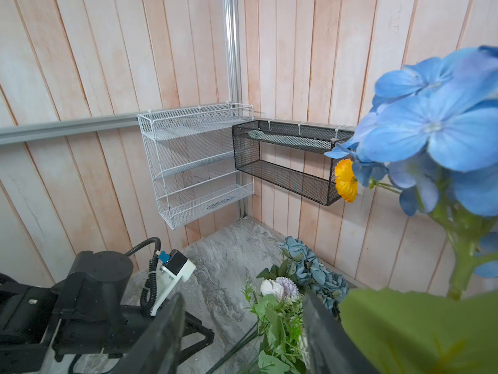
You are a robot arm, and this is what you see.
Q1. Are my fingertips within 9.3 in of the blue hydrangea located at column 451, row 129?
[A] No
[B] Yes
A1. B

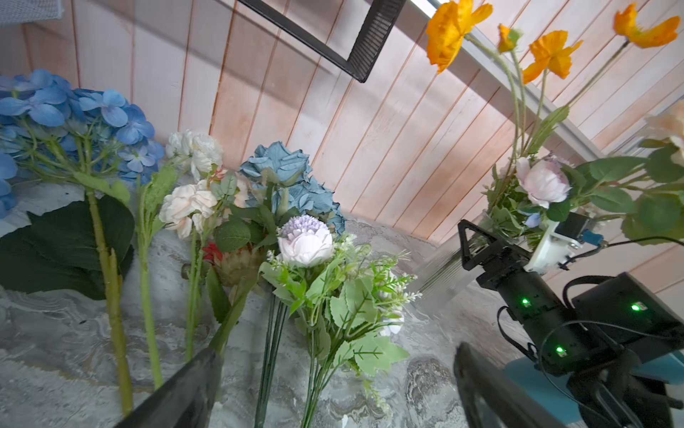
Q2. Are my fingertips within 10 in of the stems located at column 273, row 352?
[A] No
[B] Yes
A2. B

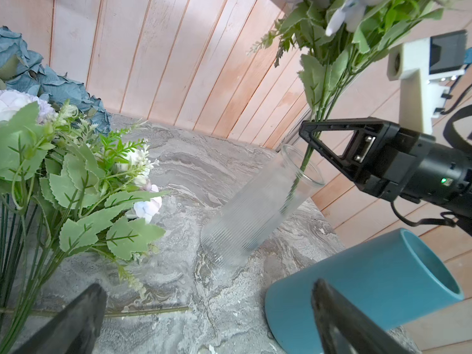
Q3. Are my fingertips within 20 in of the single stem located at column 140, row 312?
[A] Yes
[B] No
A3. A

